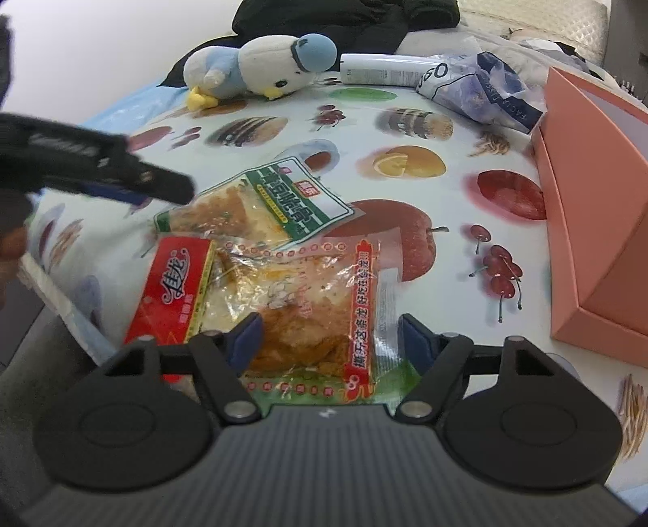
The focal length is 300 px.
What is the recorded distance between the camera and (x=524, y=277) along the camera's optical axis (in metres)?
0.181

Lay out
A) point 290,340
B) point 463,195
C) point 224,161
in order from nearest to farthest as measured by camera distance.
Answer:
point 290,340 → point 463,195 → point 224,161

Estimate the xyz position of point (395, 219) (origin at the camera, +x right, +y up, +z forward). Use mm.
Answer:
(51, 25, 226)

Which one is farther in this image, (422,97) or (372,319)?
(422,97)

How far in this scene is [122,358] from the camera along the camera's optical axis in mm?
68

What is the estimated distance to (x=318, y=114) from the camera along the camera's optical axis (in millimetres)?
383

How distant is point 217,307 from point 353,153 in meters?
0.215

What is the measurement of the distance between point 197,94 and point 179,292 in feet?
1.240

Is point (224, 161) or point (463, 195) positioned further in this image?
point (224, 161)

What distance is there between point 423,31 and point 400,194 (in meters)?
0.570

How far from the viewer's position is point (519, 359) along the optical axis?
0.073m

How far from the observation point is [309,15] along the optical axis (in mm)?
514

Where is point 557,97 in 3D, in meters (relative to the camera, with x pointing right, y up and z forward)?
(0.248, 0.166, 0.222)

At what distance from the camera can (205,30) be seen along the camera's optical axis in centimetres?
122.4

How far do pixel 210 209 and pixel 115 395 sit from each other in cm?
20.0

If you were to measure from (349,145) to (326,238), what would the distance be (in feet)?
0.499

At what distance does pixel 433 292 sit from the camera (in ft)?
0.580

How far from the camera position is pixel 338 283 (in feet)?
0.520

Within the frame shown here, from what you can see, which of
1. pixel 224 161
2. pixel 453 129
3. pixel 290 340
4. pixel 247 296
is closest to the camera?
pixel 290 340

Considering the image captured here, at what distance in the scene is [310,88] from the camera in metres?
0.467

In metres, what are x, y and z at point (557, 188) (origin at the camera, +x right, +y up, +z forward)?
(0.200, 0.055, 0.203)

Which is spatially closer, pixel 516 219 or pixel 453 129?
pixel 516 219

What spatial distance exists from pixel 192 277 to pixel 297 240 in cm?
7.8
